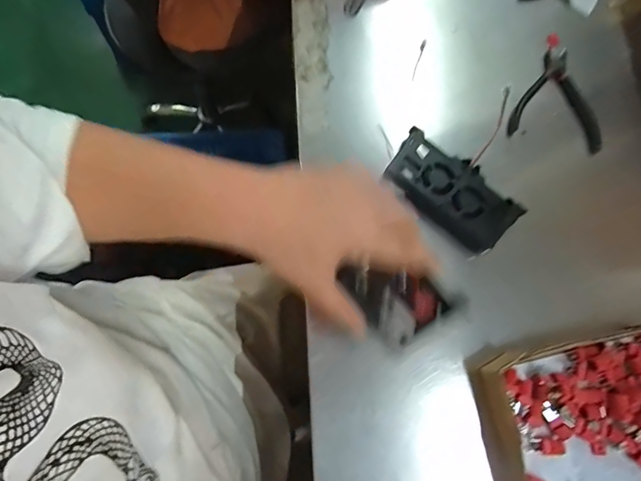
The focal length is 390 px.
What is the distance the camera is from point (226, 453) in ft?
1.165

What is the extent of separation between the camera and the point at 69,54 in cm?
150.3

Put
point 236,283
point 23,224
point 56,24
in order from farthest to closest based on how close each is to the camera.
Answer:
1. point 56,24
2. point 236,283
3. point 23,224

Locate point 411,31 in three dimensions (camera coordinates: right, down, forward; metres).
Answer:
(0.117, -0.269, 0.498)

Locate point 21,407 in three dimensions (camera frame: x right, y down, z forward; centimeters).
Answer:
(-14.9, 8.3, 19.3)

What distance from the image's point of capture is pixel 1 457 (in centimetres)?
17.8

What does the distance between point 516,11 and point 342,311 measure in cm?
50.7

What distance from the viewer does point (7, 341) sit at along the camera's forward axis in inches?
7.89

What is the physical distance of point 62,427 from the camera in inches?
8.26

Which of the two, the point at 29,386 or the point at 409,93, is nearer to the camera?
the point at 29,386

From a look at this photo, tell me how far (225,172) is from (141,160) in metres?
0.061

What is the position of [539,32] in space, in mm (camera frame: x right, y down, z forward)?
(300, -284, 531)

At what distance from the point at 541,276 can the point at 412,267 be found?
621 mm

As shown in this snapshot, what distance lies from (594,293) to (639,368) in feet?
1.127

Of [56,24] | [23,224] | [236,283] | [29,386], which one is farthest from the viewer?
[56,24]

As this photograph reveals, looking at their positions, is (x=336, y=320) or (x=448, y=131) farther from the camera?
(x=448, y=131)

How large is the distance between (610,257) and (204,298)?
69.8 cm

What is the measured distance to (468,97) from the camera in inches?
19.79

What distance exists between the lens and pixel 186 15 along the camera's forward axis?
2.205 feet

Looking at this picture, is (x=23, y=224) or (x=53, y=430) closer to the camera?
(x=53, y=430)

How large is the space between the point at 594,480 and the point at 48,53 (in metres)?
2.036

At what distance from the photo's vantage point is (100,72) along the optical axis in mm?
1471

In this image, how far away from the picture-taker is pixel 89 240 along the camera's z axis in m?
0.338
